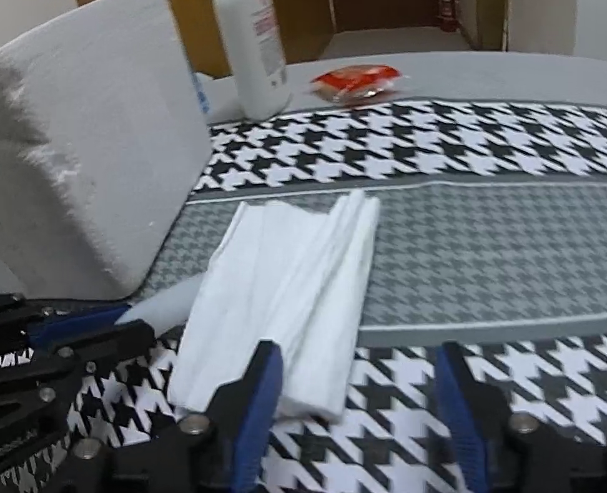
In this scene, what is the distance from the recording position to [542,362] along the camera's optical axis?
132mm

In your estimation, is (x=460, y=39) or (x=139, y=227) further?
(x=460, y=39)

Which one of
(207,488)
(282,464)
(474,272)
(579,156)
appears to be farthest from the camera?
(579,156)

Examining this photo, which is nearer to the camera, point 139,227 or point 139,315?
point 139,315

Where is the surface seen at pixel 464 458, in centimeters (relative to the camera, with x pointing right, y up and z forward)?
(3.7, -5.2, 7.6)

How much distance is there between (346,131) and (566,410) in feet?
0.836

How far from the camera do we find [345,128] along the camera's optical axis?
30.7 cm

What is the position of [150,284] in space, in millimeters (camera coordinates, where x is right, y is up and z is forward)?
(-96, -23, 226)

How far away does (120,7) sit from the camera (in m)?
0.181

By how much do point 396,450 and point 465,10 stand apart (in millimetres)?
3321

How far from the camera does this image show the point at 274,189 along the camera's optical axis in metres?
0.265

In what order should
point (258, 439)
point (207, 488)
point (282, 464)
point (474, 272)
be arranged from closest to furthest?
point (207, 488), point (258, 439), point (282, 464), point (474, 272)

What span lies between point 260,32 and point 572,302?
0.314 m

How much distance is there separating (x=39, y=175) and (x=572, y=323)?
262mm

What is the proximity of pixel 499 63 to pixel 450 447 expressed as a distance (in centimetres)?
41.4

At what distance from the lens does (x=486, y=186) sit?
218mm

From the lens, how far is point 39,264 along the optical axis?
0.203 meters

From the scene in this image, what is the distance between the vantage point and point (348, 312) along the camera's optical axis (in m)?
0.163

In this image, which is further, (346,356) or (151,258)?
(151,258)

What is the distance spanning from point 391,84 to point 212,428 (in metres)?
0.329

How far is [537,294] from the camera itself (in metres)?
0.156

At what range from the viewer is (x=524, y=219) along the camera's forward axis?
0.192 meters

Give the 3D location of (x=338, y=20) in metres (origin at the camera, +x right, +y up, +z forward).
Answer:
(0.279, 2.241, 3.310)
